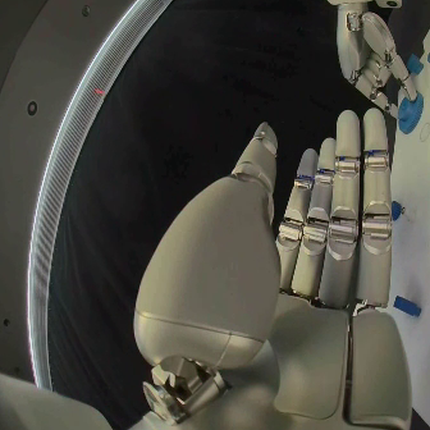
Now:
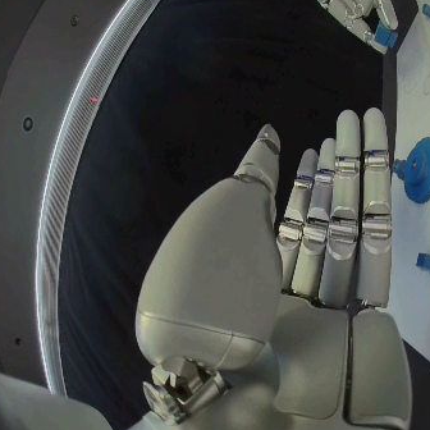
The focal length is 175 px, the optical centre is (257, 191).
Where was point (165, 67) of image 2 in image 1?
[172, 69]
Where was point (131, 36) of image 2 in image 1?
[140, 32]
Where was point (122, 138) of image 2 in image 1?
[124, 135]
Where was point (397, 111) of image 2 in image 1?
[393, 149]
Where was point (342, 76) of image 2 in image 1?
[345, 99]
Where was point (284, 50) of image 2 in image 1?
[290, 67]
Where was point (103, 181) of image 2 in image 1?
[102, 174]
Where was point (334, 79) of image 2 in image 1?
[337, 102]
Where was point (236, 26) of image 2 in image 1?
[244, 37]
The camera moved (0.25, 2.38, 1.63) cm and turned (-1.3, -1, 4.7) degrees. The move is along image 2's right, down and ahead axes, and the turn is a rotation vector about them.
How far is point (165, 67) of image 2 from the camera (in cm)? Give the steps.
In image 1: (172, 69)
Lens distortion: too large to triangulate
Estimated depth ≈ 71.4 cm
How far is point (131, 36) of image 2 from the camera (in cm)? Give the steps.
In image 1: (140, 32)
Lens distortion: too large to triangulate
Estimated depth ≈ 79.4 cm
